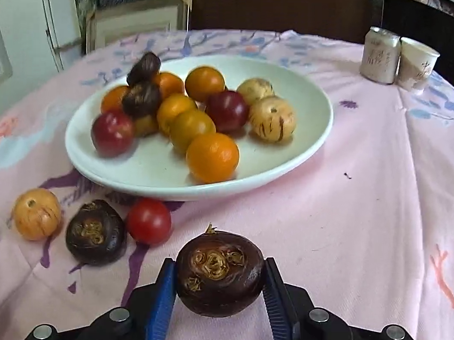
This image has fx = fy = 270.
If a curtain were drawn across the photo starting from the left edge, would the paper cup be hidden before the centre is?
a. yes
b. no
b

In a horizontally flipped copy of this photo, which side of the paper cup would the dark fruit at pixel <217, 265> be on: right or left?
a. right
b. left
a

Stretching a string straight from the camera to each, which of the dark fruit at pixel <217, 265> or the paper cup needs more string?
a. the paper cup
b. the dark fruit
a

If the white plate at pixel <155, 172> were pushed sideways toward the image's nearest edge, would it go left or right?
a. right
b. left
b

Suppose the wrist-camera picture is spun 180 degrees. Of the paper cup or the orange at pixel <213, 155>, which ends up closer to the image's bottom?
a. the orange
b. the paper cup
b

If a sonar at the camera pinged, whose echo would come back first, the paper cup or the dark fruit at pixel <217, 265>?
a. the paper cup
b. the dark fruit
b

